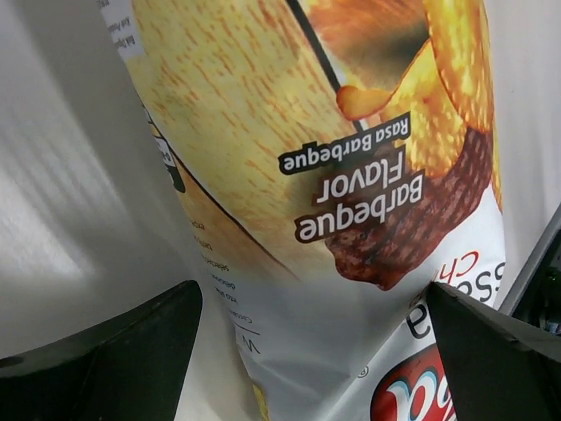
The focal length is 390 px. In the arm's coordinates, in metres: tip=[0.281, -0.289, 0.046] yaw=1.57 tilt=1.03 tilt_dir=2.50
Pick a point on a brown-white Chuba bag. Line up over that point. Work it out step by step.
Brown-white Chuba bag: at (323, 129)
Spot straight below the gripper: (316, 294)
Offset right in the picture ≈ -0.035 m
Offset up in the picture ≈ 0.052 m
Picture right, in the arm's axes = (cos(yaw), sin(yaw)) = (cos(1.57), sin(1.57)) = (0.001, 1.000)
Picture up, in the arm's axes = (-sin(yaw), cos(yaw)) = (-1.000, 0.001)
Move = offset right × picture right + offset up × picture up = -0.035 × (0.001, 1.000) + 0.052 × (-1.000, 0.001) = (-0.052, -0.035) m
New position = tip + move = (0.281, -0.289) + (-0.052, -0.035) = (0.229, -0.324) m
Length of the move = √((-0.052)² + (-0.035)²) = 0.063 m
Lined up before the move (within 0.02 m)? 0.063 ≥ 0.02, so no
